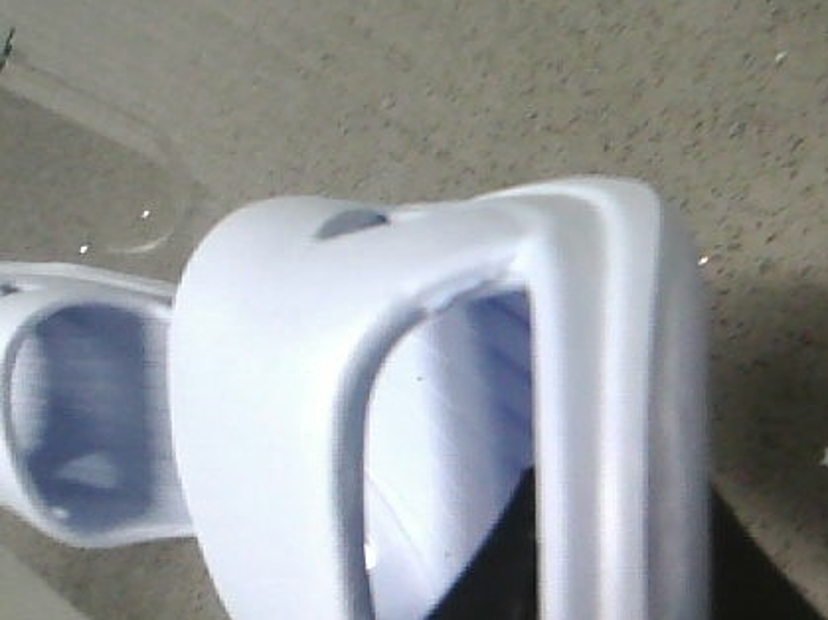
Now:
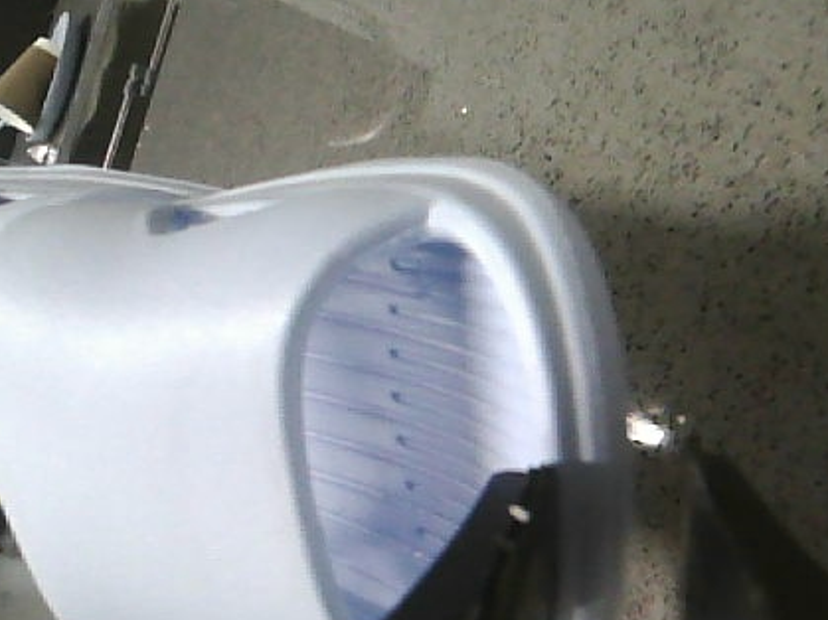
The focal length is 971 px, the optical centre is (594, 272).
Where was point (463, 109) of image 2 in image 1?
hidden
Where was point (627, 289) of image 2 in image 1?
hidden
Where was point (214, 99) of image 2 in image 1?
[29, 203]
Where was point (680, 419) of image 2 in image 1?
hidden
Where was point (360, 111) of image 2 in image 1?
[205, 220]
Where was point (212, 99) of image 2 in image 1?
[26, 203]
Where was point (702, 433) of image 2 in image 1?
hidden
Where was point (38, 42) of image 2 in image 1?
out of view
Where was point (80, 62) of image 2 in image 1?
out of view
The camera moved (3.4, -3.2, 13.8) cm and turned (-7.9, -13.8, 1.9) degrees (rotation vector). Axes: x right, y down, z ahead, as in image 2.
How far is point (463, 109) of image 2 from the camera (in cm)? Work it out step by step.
Match in image 1: hidden, so can't triangulate
Estimated depth ≈ 47.0 cm
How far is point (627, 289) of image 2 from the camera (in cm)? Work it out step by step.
Match in image 1: hidden, so can't triangulate
Estimated depth ≈ 33.6 cm
